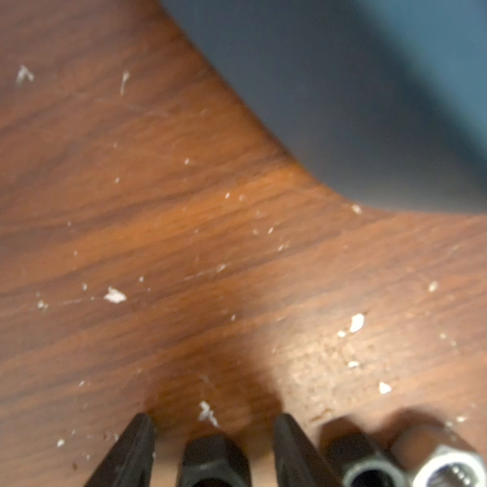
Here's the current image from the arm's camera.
| horizontal and vertical end effector correction for the silver nut at pixel (447, 463) | Right by 0.077 m, down by 0.006 m |
| offset to the black nut at pixel (214, 461), gripper frame | Right by 0.001 m, down by 0.001 m, back by 0.012 m |
